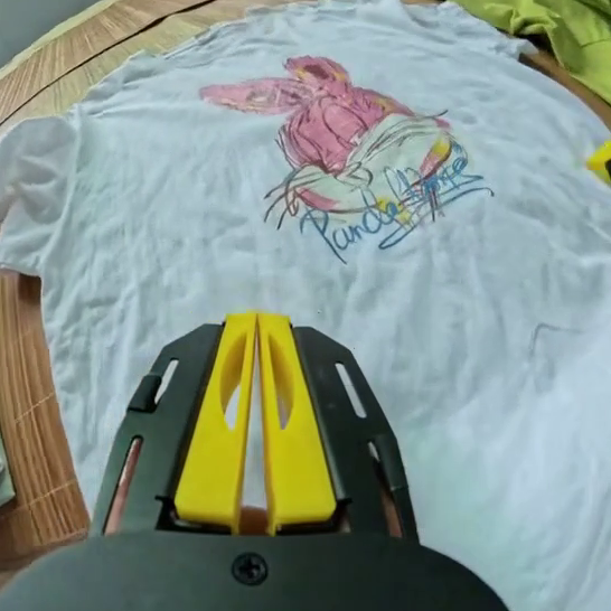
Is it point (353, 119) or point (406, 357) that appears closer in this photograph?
point (406, 357)

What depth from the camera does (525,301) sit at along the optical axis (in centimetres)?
21.1

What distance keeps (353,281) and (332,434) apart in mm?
165

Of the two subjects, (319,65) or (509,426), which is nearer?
(509,426)

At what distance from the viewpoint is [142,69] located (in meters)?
0.399

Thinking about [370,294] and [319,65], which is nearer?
[370,294]

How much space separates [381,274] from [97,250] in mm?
262

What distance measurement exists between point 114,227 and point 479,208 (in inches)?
13.31

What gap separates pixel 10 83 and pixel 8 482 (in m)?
1.193

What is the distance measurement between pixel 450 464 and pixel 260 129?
0.342 meters

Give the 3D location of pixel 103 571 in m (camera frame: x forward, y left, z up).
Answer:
(0.035, 0.033, -0.047)

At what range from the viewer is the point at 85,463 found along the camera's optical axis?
18.9 centimetres

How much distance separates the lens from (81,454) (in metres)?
0.192

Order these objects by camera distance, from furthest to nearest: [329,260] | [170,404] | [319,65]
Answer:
1. [319,65]
2. [329,260]
3. [170,404]

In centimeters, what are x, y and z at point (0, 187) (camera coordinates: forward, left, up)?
(24.7, 35.6, 15.3)

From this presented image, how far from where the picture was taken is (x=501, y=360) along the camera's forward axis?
199 millimetres

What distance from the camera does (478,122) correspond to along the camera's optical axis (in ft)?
0.930

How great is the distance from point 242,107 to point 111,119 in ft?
0.685

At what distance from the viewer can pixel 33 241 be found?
0.251 meters

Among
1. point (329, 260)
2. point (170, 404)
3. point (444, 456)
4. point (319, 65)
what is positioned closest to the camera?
point (170, 404)

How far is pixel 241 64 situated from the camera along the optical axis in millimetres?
365

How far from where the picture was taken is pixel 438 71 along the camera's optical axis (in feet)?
1.064

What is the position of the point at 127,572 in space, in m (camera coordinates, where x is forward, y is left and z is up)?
(0.036, 0.029, -0.047)
